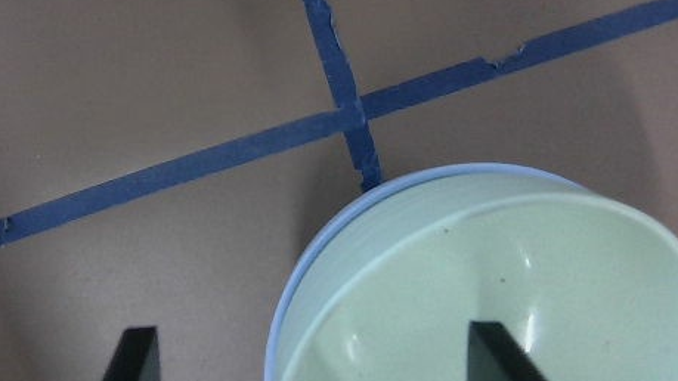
<question>How far forward must the end effector still travel before its fingertips come level with the green bowl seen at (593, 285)?</question>
<answer>0.072 m</answer>
<question>Sideways move to line up with the green bowl, please.</question>
<answer>0.101 m right</answer>
